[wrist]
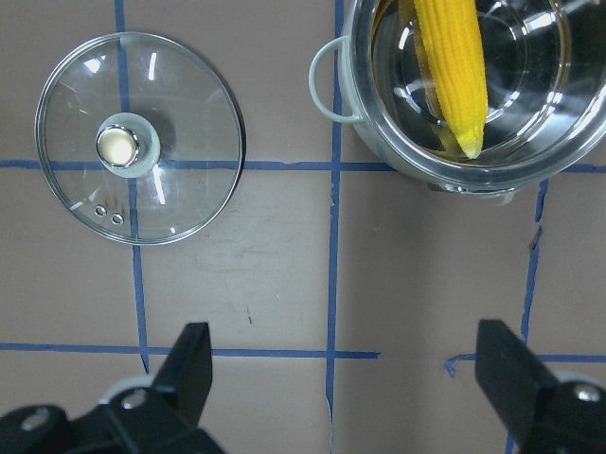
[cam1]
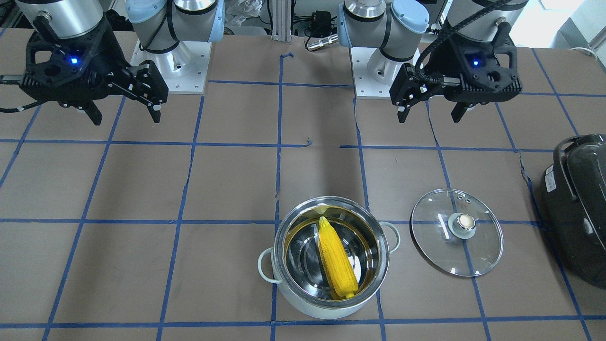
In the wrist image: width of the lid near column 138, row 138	24 centimeters
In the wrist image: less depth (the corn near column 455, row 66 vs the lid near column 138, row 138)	the corn
